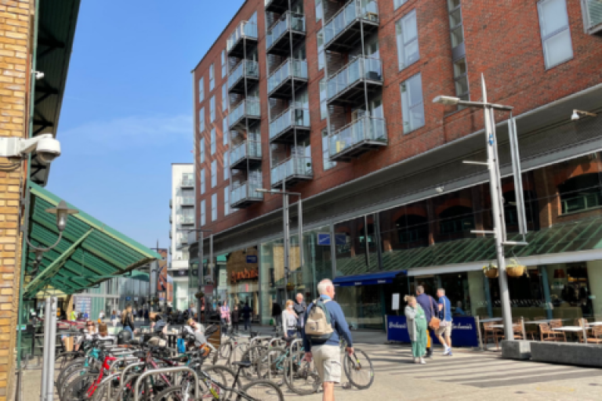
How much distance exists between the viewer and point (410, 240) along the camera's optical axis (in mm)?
23000

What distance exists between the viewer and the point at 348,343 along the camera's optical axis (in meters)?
7.12

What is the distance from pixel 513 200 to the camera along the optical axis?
60.6ft

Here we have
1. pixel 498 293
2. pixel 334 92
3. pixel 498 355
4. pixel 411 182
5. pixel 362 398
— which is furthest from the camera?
pixel 334 92

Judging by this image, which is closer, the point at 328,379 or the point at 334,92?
the point at 328,379

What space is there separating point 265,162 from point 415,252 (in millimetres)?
16429

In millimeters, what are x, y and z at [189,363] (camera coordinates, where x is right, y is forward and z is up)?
(-1514, 7312, -2216)

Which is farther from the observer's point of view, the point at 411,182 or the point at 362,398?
the point at 411,182

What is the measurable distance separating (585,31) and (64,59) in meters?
14.2

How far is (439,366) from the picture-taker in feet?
40.8

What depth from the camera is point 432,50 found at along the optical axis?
73.5ft

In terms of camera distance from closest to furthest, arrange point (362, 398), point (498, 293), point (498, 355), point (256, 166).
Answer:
1. point (362, 398)
2. point (498, 355)
3. point (498, 293)
4. point (256, 166)

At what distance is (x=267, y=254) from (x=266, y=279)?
172 cm

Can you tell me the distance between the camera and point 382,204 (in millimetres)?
24828

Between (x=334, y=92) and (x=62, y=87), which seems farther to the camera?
(x=334, y=92)

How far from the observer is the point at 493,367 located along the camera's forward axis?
11.9 meters

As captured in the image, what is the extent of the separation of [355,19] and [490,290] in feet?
46.2

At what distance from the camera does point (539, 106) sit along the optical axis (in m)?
17.4

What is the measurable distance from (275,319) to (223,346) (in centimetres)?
1252

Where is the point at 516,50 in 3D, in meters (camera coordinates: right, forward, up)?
(7.44, 18.58, 5.17)

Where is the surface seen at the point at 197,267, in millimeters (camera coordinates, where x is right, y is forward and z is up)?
(-9905, 51438, -6392)

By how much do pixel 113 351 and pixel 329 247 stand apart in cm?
1992

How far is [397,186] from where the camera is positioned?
2409 centimetres
